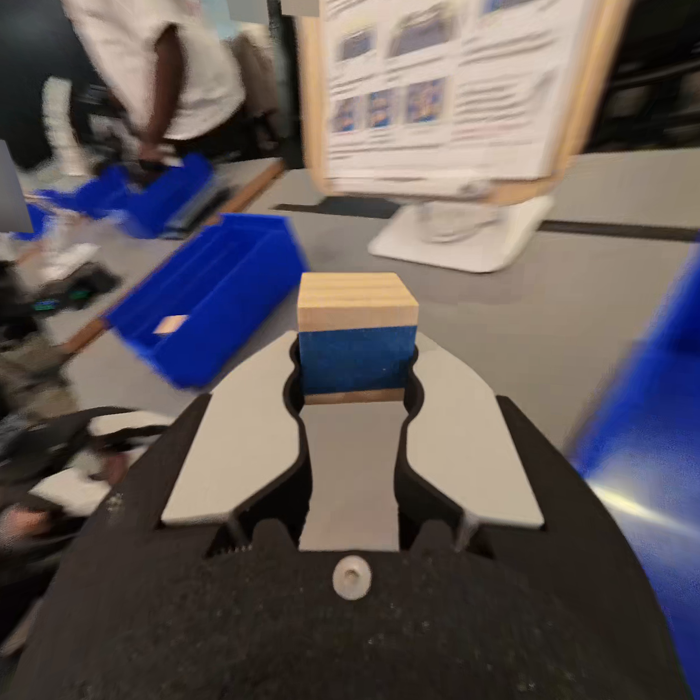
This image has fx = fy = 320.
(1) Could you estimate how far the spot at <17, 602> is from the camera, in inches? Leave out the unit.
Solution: 13.5
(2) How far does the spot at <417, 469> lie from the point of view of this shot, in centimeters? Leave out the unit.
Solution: 6.9
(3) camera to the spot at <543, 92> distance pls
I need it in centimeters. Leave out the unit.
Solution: 25.7
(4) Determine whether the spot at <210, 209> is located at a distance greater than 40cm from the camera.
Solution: Yes.
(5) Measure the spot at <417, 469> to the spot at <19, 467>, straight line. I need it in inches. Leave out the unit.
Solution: 15.6
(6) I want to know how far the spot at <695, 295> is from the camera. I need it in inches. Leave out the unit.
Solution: 9.5
